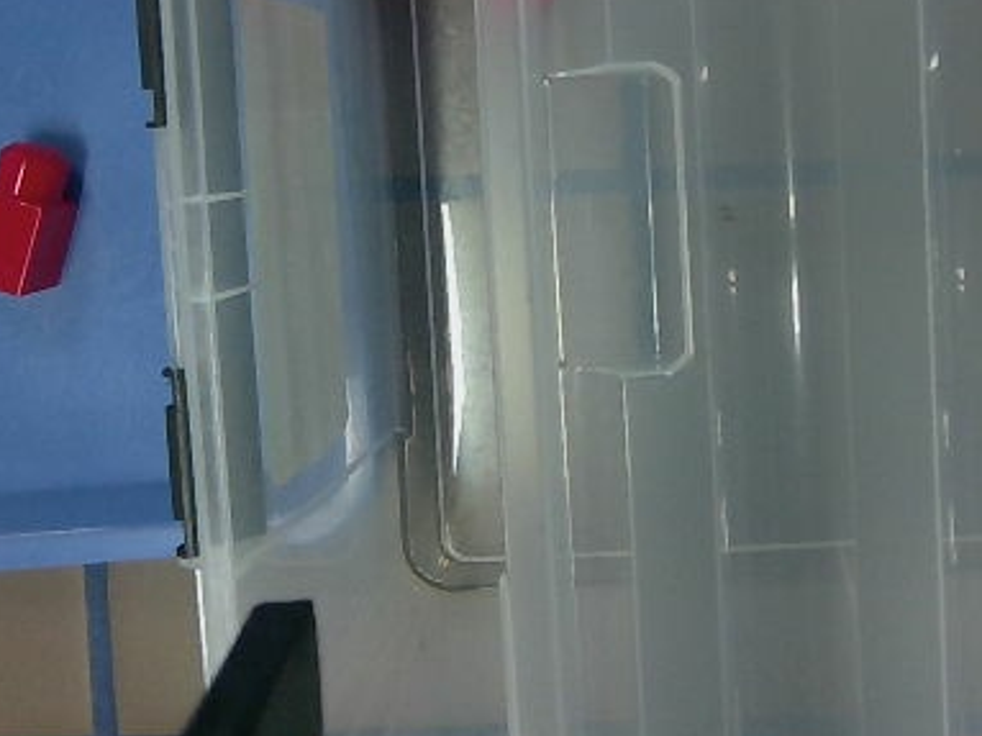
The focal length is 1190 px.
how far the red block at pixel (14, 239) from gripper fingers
15.4 in

